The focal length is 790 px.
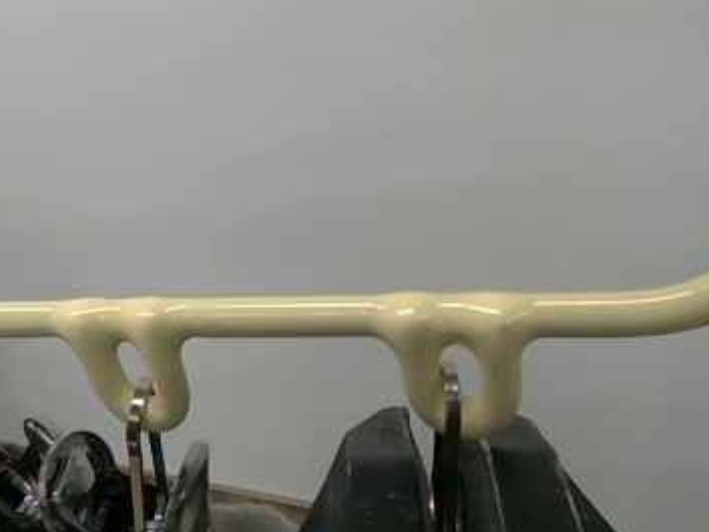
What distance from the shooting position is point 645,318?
0.081 meters

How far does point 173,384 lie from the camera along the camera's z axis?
10.2cm

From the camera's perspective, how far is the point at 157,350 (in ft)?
0.329

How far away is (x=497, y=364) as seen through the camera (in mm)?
84

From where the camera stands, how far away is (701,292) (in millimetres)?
78

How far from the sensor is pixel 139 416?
0.105m
